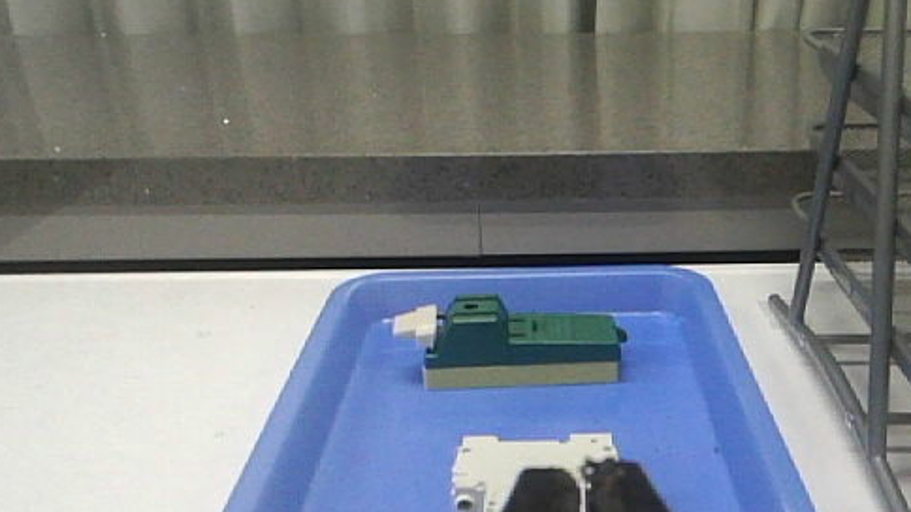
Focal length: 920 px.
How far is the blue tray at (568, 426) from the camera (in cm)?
46.9
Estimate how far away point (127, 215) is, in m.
0.729
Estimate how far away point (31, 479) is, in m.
0.493
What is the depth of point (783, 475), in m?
0.435
